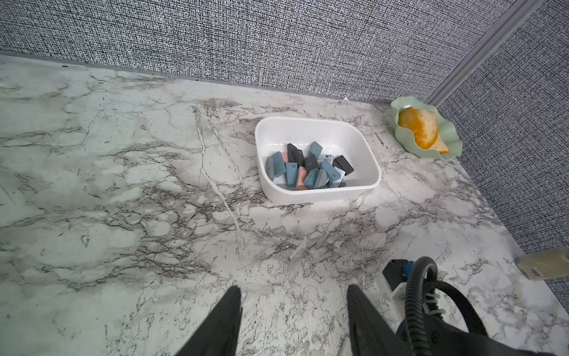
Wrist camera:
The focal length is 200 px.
Relative to the end effector, the black eraser located at [340, 162] falls on the right.
Measured at the fingertips, my distance to the blue eraser located at [277, 157] is 0.30 meters.
The estimated depth of the white storage box located at [340, 138] from the camera is 0.46 meters.
The lateral move that lines the hand up with the white storage box located at [340, 138] is 0.12 meters right.
